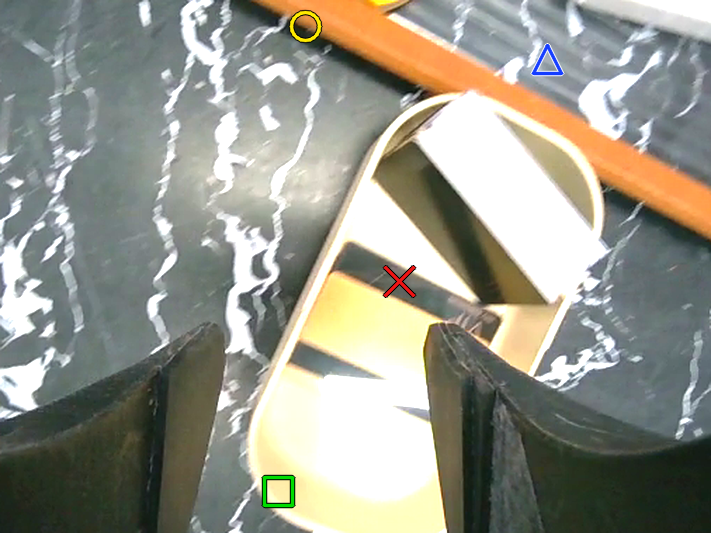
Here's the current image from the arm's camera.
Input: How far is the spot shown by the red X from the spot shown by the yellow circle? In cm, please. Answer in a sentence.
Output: The Euclidean distance from the spot shown by the red X to the spot shown by the yellow circle measures 12.4 cm.
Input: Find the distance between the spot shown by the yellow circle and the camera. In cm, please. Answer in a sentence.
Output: The spot shown by the yellow circle lies at roughly 25.0 cm from the camera.
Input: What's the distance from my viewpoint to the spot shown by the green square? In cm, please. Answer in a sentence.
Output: The camera sees the spot shown by the green square at a depth of 23.3 cm.
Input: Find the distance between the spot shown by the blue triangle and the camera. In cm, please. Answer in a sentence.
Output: From where the picture was taken, the spot shown by the blue triangle is about 26.6 cm away.
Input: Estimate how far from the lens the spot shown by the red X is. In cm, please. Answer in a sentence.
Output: Measured from the camera, the spot shown by the red X is 26.1 cm away.
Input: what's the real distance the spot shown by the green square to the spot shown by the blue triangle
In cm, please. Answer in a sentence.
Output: From the spot shown by the green square to the spot shown by the blue triangle it is 23.4 cm.
